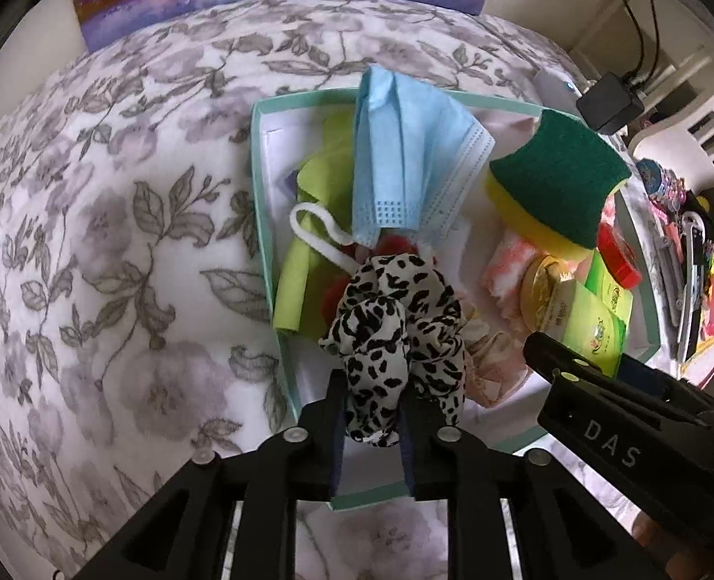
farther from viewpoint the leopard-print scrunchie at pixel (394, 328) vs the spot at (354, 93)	The spot at (354, 93)
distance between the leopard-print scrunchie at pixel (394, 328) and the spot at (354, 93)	16 cm
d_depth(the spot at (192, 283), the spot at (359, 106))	3 cm
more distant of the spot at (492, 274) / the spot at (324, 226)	The spot at (492, 274)
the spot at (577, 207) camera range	13 cm
